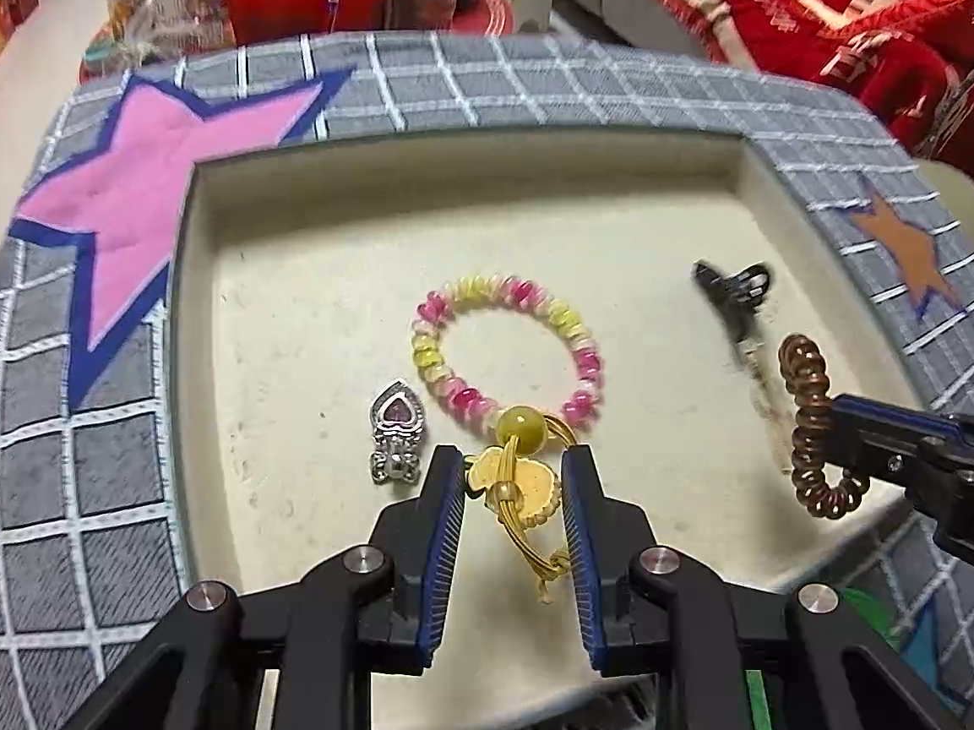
Of the shallow tray at pixel x=306, y=222 and the purple heart at pixel x=395, y=435, which sits deeper in the scene?
=> shallow tray
Teleop here, how wide is the purple heart at pixel x=395, y=435 so I can set the jaws? [mm] Digits only.
=> 18
What's the distance from my viewpoint to the pink star at pixel x=169, y=155? [mm] Digits only.
=> 220
